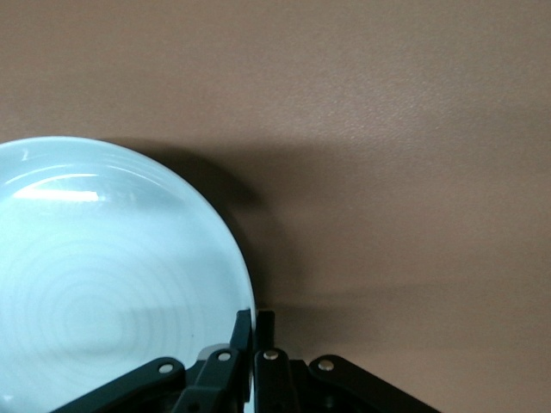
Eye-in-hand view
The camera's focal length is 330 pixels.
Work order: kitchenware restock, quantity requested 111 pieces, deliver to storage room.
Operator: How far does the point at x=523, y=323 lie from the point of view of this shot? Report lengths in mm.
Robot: 160
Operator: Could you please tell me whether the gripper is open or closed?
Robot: The gripper looks closed or nearly closed, with its two black fingertips very near each other.
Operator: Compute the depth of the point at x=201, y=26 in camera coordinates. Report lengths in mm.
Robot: 144
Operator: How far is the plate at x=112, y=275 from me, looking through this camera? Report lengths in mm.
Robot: 170
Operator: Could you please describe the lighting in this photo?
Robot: The lighting is fairly dim and uneven, with a bright reflection at the left and soft, dark shadows.
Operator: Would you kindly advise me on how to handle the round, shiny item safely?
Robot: Please grip it gently by the rim and keep it level, as its smooth surface could slip and it may be breakable.
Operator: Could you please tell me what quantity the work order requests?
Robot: 111 pieces
